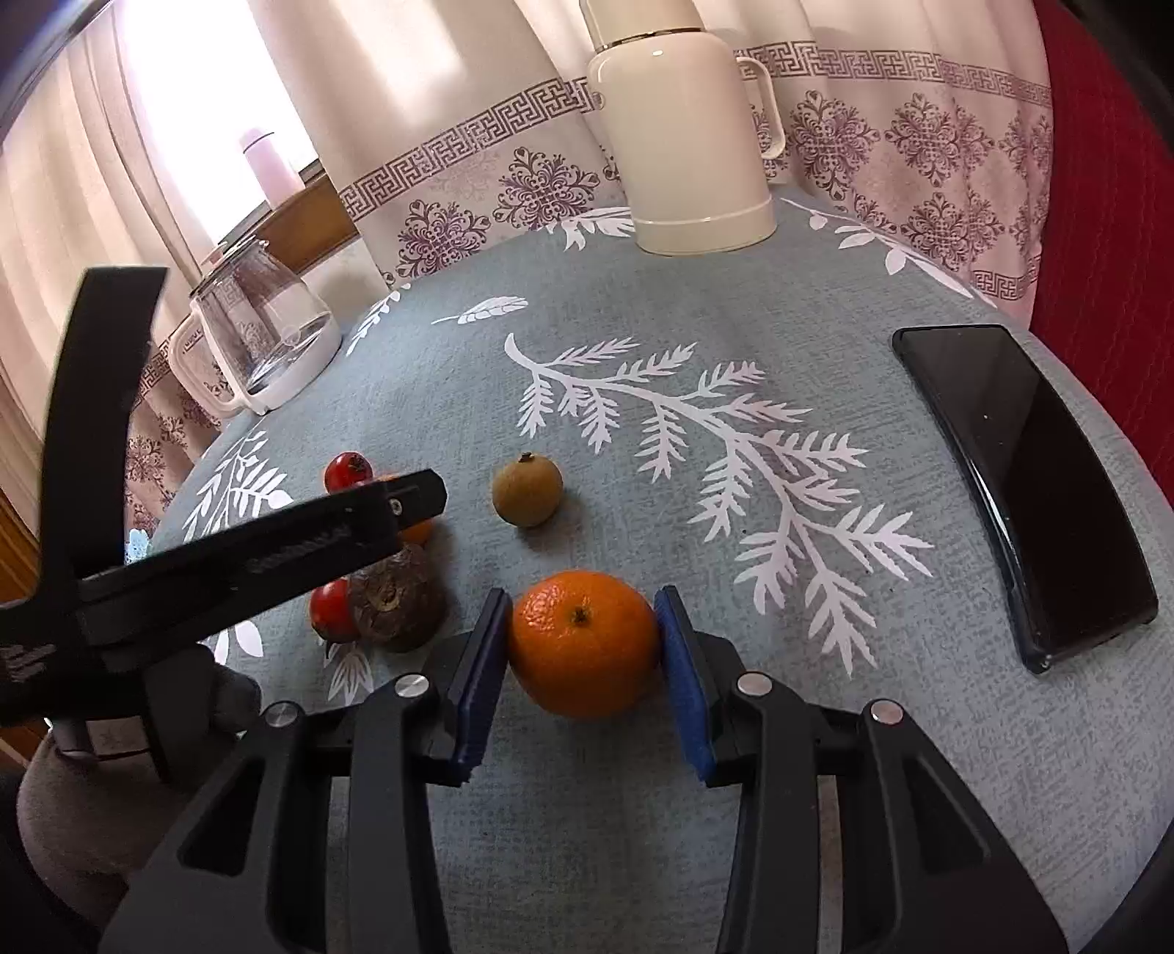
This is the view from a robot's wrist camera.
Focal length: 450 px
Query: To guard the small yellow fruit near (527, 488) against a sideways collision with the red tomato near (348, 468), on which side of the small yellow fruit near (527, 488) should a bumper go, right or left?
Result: left
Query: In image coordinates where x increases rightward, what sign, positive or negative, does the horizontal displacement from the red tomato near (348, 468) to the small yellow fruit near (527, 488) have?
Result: positive
